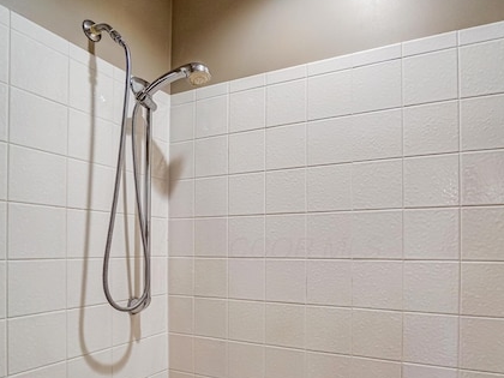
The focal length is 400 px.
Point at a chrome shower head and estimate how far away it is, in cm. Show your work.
Location: (168, 78)
Edge pixels: (135, 94), (208, 69)
Size in pixels = sqrt((208 - 135)^2 + (94 - 69)^2) = 77 px
True size: about 20.4 cm
Depth = focal length * true size / size in pixels = 400 * 20.4 / 77 = 106.0 cm
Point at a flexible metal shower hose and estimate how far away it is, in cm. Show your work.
Location: (138, 197)
Edge pixels: (124, 41), (129, 312)
Size in pixels = sqrt((129 - 124)^2 + (312 - 41)^2) = 271 px
True size: about 77.4 cm
Depth = focal length * true size / size in pixels = 400 * 77.4 / 271 = 114.2 cm
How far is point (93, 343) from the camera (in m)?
1.038
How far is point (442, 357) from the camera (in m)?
0.959
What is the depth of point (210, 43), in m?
1.219
